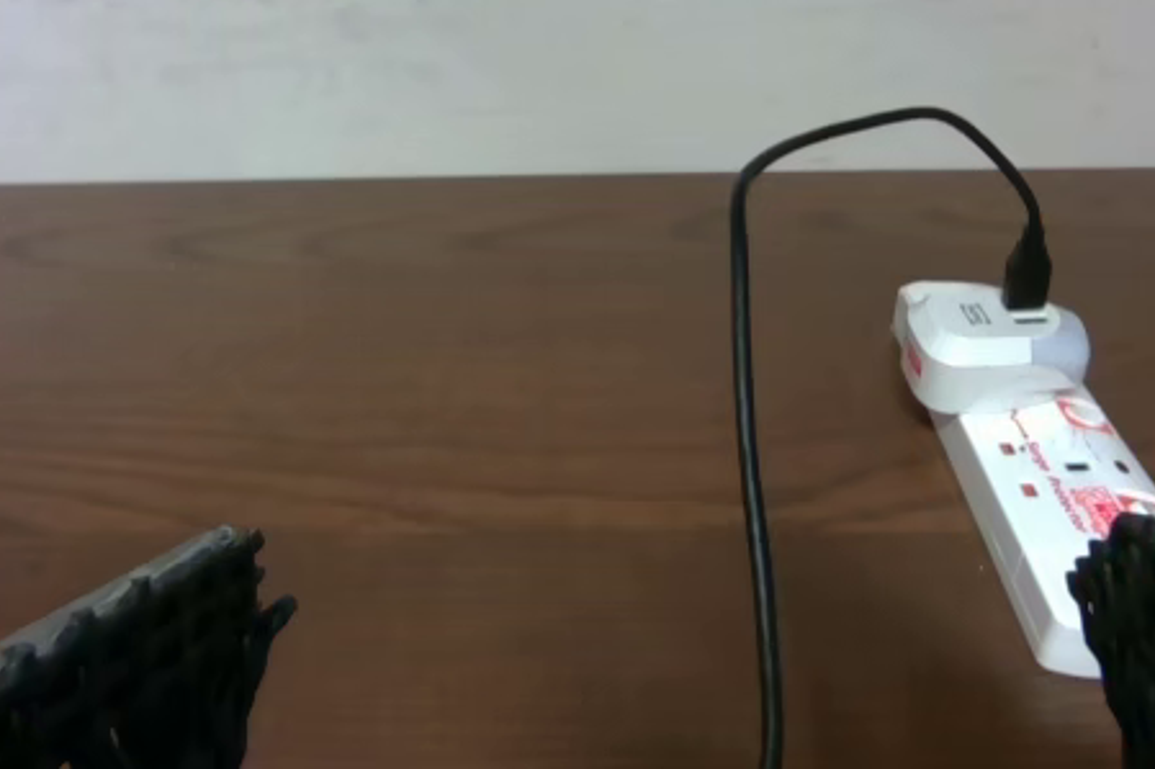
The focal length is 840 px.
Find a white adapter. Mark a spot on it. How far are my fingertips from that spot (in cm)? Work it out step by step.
Where the fingertips would meet: at (654, 608), depth ≈ 9.5 cm
White adapter: at (1050, 471), depth ≈ 31.0 cm
Ahead = object depth - fingertip depth = 31.0 - 9.5 = 21.5 cm
Right of the fingertips ≈ 14.7 cm
Down from the fingertips ≈ 2.9 cm
Total distance = √(ahead² + right² + down²) = √(21.5² + 14.7² + 2.9²) = 26.2 cm
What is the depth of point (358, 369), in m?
0.430
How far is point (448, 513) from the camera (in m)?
0.341
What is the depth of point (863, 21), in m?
0.565
